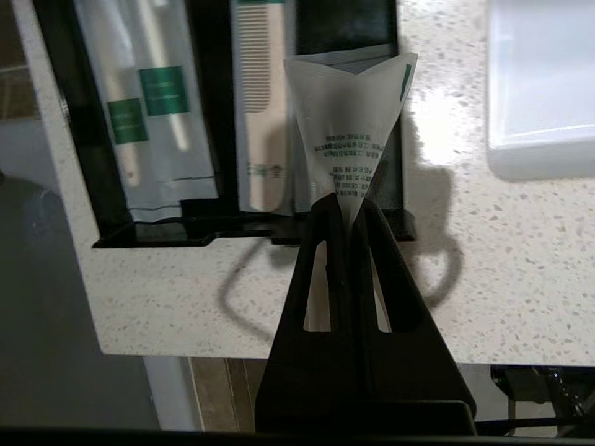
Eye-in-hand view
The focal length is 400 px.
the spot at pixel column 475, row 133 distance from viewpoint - 24.6 cm
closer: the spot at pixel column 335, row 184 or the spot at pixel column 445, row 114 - the spot at pixel column 335, row 184
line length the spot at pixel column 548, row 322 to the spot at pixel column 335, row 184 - 22.3 cm
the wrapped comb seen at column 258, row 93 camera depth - 25.3 cm
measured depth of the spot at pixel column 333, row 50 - 23.5 cm
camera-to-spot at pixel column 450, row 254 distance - 26.8 cm
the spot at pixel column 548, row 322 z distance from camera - 26.2 cm
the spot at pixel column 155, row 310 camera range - 33.1 cm
